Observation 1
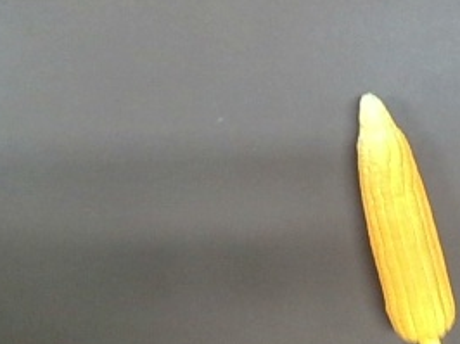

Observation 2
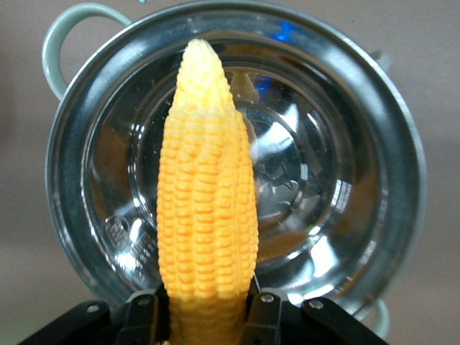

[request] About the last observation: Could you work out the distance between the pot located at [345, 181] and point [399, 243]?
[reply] 2.3 in
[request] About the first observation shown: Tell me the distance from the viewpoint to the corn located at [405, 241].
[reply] 18.0 in
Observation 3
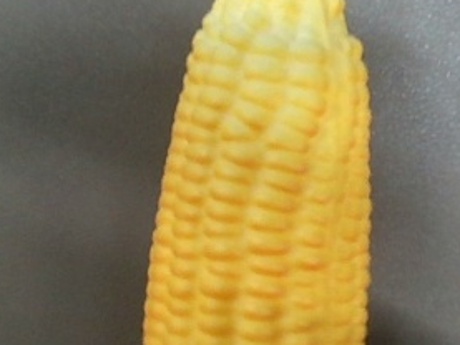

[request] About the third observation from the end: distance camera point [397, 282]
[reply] 18.3 in
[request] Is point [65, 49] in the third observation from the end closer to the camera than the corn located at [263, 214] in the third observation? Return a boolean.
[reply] False
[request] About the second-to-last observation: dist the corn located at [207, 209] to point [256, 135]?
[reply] 5.3 in
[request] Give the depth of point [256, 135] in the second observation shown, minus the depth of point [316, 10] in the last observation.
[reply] 4.7 in
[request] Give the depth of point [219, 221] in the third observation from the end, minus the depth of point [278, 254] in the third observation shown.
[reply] 15.9 in
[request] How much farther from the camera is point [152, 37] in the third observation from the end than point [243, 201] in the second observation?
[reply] 15.6 in
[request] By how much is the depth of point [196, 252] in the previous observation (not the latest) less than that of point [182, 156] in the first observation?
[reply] 16.0 in
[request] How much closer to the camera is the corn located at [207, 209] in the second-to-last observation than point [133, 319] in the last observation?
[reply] 1.9 in
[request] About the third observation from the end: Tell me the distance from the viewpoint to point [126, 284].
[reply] 21.4 in
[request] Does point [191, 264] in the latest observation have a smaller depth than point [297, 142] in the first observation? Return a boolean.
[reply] True
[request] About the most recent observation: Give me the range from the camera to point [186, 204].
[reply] 4.9 in
